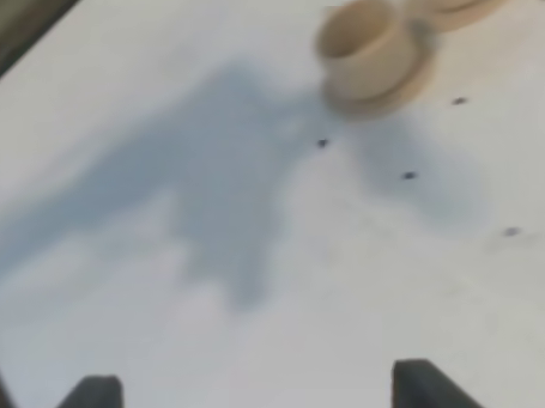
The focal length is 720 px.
(1) Camera-wise, pixel (401, 268) or pixel (353, 11), which is closer? Reply in plain English.
Solution: Pixel (401, 268), it seems.
(2) the camera and pixel (68, 377) less than 20 cm apart?
Solution: No
(3) How far from the camera would you say pixel (479, 164) is? Roughly is fine. Reply in plain English.
Solution: Estimated at 40 cm.
